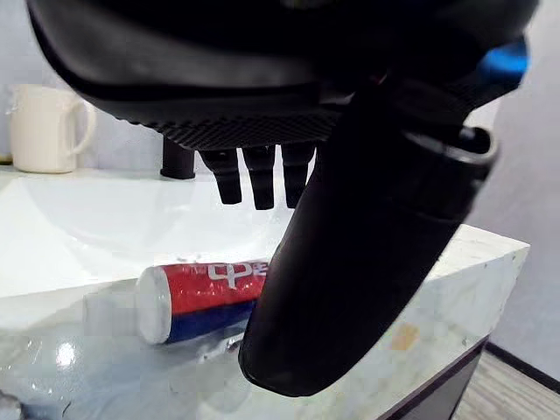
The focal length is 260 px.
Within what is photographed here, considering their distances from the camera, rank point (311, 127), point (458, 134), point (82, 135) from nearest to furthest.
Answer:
point (458, 134), point (311, 127), point (82, 135)

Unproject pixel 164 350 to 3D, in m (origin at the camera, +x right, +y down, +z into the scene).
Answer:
(-0.063, 0.064, 0.130)

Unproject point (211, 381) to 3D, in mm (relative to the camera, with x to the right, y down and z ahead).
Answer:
(-43, 85, 140)

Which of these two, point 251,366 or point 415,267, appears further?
point 251,366

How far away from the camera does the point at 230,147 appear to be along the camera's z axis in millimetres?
86

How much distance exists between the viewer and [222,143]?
8.1cm

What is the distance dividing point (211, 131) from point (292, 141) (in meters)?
0.025

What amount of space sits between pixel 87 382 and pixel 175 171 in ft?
1.487

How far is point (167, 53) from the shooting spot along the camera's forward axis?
4.5 cm

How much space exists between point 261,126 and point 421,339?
0.978 feet

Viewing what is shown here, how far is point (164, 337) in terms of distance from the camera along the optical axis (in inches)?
5.11

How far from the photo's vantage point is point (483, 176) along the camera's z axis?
1.83 inches

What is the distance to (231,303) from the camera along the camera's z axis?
15.1 cm

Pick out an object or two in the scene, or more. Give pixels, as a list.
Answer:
- counter [419,332]

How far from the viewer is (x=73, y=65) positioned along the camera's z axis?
48 mm

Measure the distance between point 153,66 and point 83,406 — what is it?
0.137 m

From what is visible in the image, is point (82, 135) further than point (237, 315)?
Yes

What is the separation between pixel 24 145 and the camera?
383mm
